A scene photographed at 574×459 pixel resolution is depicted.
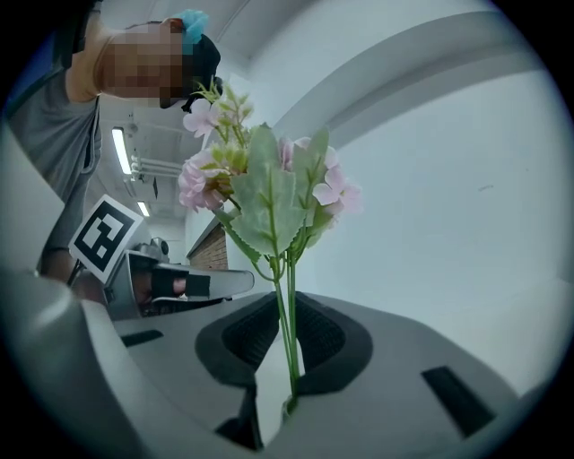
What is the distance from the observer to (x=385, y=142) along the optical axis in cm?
29.8

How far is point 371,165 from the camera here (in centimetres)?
33.5

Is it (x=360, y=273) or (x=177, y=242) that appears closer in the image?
(x=360, y=273)

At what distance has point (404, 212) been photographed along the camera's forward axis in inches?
10.89

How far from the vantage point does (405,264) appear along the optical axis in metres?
0.272

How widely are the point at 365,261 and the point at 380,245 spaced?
0.064 metres

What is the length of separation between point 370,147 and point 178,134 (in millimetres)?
2954

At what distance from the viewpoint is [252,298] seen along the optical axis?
91mm

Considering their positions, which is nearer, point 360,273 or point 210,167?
point 210,167

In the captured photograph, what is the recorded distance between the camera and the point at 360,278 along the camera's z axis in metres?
0.363

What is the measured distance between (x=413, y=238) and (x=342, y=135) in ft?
1.278

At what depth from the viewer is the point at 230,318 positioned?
63 millimetres

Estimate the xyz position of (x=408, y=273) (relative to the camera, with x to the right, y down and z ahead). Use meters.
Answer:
(0.305, 0.116, 0.265)

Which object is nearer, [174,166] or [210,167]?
[210,167]

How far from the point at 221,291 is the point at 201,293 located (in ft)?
0.068

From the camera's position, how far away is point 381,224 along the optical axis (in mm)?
322

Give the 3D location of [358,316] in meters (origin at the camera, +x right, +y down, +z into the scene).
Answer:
(0.039, 0.049, 0.062)
